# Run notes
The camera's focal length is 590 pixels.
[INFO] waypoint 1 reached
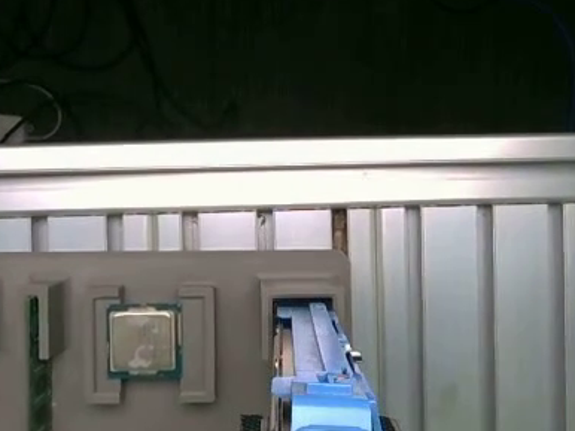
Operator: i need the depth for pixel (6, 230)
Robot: 311mm
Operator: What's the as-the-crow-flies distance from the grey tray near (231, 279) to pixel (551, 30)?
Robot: 1104mm
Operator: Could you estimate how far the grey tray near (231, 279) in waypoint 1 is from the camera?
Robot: 305mm
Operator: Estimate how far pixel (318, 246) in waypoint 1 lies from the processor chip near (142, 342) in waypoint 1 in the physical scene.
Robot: 103mm
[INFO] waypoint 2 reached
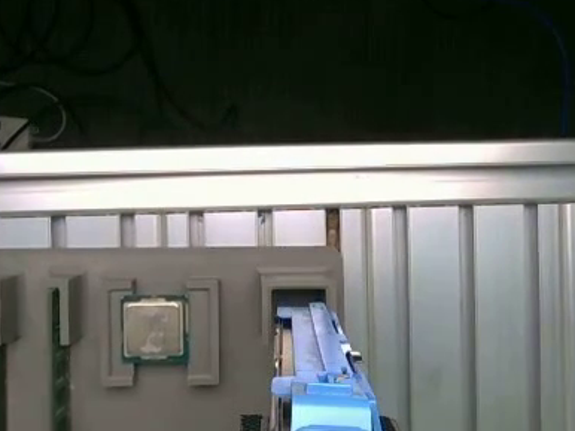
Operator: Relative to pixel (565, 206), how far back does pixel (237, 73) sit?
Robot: 817mm
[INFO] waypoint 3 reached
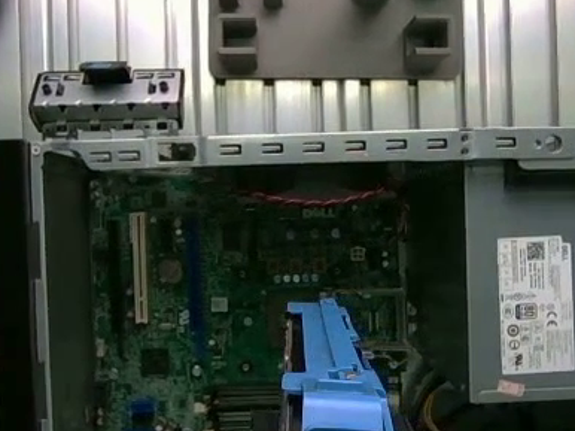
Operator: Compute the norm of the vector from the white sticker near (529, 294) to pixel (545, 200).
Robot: 54mm
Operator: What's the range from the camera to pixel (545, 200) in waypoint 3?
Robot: 331mm
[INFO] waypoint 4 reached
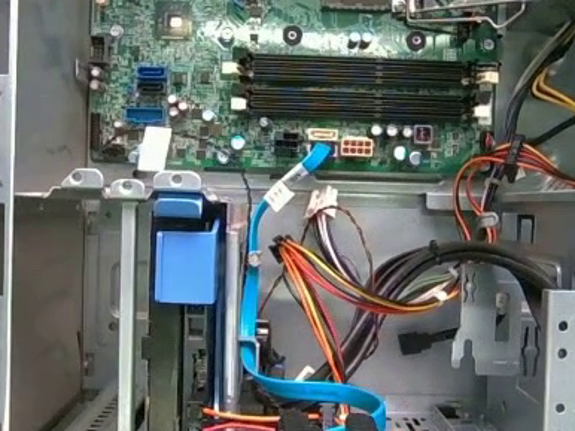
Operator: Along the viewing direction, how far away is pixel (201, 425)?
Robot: 216mm
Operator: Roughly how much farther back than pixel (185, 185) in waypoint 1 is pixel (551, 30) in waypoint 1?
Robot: 853mm
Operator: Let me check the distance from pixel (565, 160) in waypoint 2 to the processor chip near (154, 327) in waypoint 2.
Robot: 259mm
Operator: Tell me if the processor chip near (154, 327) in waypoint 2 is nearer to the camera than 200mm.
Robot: no
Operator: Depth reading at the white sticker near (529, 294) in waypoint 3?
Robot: 332mm
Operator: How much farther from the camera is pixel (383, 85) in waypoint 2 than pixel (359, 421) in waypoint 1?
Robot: 1061mm
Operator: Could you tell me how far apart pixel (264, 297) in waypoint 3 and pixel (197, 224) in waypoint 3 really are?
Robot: 78mm
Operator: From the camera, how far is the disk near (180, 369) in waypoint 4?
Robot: 223mm
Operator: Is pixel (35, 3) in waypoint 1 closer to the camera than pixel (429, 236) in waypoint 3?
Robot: no
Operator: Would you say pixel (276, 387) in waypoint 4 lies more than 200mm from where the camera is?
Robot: yes
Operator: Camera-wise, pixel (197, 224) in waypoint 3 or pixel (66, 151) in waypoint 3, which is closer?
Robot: pixel (66, 151) in waypoint 3
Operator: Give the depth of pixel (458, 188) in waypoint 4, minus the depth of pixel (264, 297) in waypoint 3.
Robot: -109mm
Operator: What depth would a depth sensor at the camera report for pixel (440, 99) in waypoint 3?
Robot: 488mm
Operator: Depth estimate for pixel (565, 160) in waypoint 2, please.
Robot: 351mm
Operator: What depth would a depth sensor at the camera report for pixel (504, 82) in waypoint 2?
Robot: 1198mm
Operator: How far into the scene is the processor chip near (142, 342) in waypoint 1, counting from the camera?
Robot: 293mm
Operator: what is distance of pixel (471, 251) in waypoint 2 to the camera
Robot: 352mm
